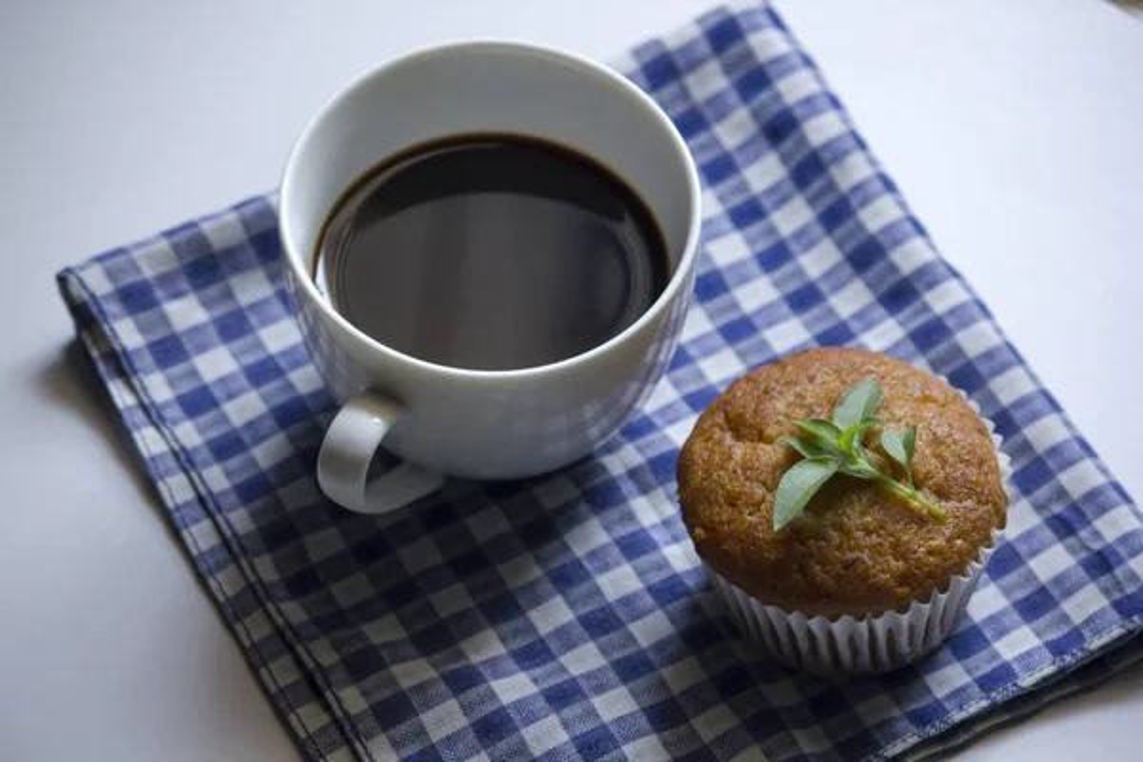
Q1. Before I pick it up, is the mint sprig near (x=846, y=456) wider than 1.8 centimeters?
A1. Yes

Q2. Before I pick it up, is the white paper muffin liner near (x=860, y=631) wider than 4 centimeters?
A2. Yes

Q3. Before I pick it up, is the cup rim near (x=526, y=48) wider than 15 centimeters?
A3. No

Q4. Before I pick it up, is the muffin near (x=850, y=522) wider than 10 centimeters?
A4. No

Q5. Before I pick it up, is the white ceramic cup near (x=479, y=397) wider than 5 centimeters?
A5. Yes

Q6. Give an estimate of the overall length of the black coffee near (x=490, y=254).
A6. Roughly 3.0 inches

